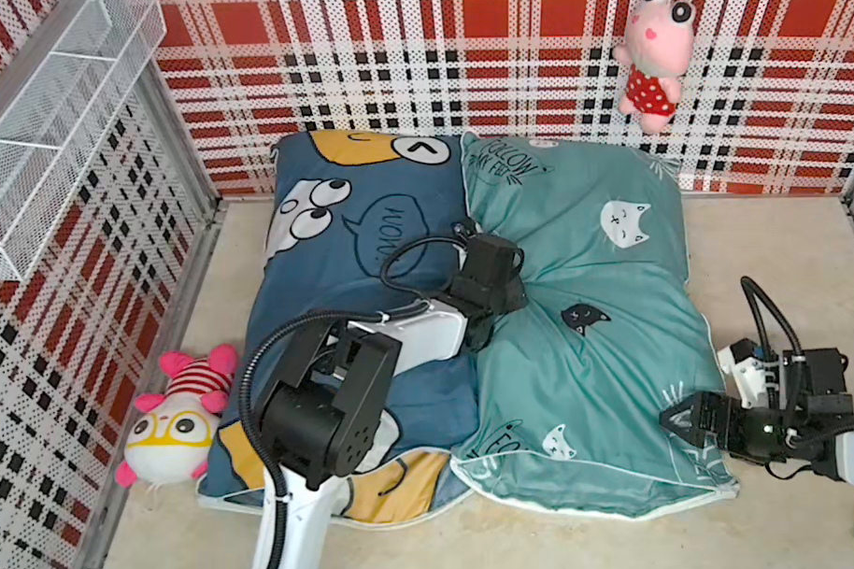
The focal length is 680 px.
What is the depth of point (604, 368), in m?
0.905
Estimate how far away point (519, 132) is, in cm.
120.4
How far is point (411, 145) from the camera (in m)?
1.127
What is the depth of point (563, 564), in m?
0.843
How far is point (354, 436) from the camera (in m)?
0.579
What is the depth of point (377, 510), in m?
0.878
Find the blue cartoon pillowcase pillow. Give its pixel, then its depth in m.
(358, 220), 0.997 m
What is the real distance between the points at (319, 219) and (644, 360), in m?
0.503
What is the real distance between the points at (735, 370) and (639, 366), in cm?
12.1
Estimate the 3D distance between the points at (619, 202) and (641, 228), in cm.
5.7
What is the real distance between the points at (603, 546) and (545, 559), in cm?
7.9
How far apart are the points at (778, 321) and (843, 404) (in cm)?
10.9
